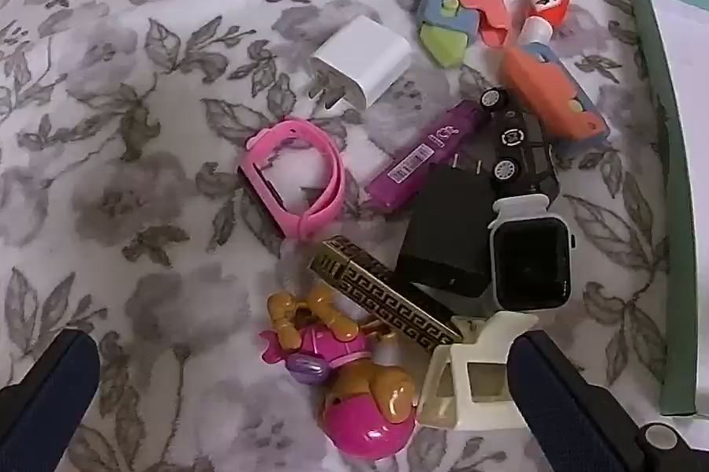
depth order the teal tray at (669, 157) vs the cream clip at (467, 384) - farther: teal tray
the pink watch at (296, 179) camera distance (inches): 10.1
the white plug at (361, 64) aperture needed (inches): 2.3
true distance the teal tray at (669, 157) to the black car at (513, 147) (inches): 4.2
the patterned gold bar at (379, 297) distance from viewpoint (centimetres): 20.4
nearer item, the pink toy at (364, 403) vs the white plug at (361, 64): pink toy
